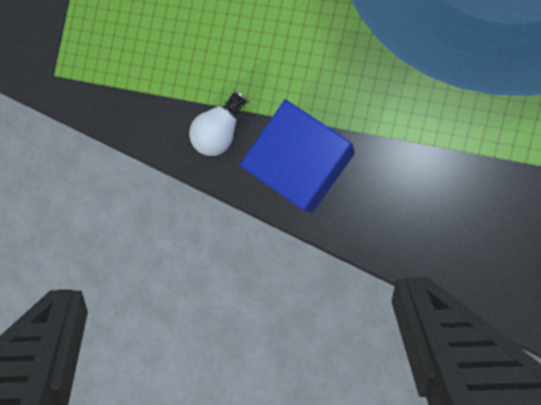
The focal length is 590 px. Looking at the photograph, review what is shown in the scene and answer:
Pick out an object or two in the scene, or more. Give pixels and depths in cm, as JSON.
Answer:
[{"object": "block", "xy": [298, 156], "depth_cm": 33.6}, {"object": "bulb", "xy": [217, 126], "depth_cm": 36.7}]

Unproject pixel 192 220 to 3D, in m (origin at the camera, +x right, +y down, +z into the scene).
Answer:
(-0.180, 0.041, 1.351)

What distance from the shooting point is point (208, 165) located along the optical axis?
394 mm

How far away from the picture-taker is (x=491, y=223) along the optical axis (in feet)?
1.184

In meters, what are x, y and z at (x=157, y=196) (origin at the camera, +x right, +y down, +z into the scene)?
(-0.265, -0.015, 1.370)

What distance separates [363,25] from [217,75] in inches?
3.86

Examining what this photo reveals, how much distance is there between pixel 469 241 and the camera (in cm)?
36.2

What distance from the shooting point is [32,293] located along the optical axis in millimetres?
1415

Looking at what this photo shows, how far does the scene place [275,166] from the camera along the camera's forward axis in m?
0.338

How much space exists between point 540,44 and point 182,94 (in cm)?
21.7

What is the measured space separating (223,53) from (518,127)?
187 millimetres

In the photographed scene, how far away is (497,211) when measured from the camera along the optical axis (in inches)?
14.20

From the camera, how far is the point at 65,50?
0.417 meters

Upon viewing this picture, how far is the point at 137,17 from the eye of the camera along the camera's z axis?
1.339 ft
